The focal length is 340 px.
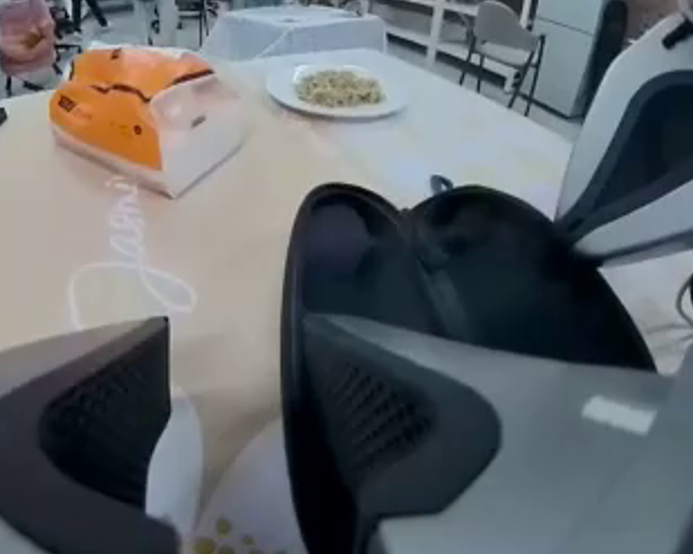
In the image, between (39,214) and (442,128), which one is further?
(442,128)

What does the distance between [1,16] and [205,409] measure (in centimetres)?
358.6

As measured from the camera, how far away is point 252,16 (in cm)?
129.6

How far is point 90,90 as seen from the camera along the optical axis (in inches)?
6.64

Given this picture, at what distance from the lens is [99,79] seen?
0.543 feet

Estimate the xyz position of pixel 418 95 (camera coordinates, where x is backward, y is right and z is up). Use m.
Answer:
(-0.359, 0.092, 0.197)

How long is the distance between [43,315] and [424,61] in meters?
3.82

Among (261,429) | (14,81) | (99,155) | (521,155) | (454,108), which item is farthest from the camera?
(14,81)

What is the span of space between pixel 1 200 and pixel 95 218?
0.09m

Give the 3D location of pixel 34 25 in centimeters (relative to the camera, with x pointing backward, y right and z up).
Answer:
(-148.7, -257.9, 198.6)

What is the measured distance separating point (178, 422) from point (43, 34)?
349.8cm

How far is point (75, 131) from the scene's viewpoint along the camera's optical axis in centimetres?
18.0

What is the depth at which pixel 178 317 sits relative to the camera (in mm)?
147

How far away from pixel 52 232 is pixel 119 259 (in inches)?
2.15

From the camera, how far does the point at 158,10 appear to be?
210.1 centimetres

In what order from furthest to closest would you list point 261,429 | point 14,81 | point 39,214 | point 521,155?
point 14,81 > point 521,155 > point 39,214 > point 261,429

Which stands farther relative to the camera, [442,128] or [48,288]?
[442,128]

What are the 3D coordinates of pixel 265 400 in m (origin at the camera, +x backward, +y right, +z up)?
(-0.136, -0.029, -0.049)

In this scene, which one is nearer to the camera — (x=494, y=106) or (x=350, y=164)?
(x=350, y=164)

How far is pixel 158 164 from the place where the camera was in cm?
17.1

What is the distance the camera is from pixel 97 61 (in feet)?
0.56

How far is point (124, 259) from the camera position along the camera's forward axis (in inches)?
6.23

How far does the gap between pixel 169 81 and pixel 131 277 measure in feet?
0.39
